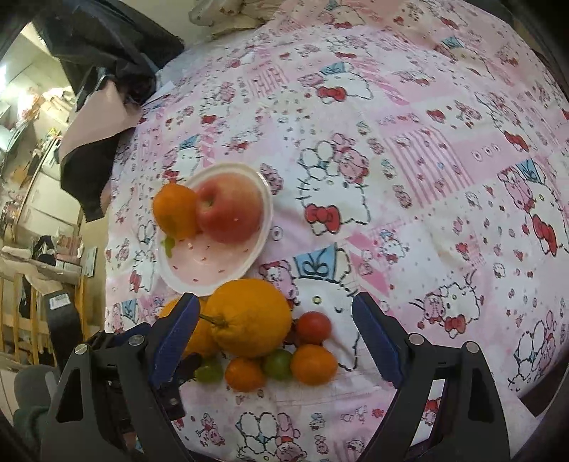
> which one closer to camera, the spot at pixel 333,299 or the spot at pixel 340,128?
the spot at pixel 333,299
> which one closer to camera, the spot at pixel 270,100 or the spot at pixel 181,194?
the spot at pixel 181,194
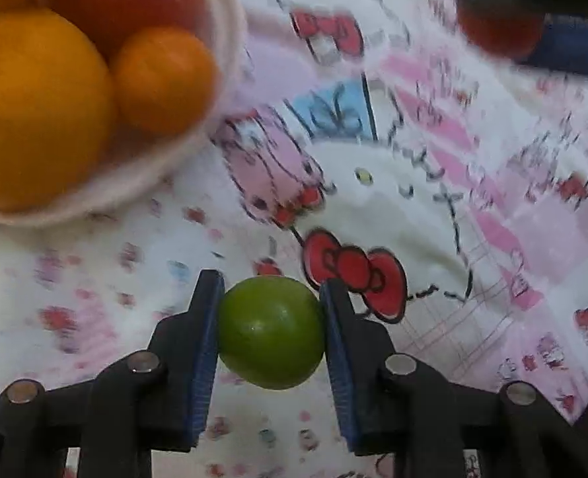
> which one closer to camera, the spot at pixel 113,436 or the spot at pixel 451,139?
the spot at pixel 113,436
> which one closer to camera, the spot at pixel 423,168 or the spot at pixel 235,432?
the spot at pixel 235,432
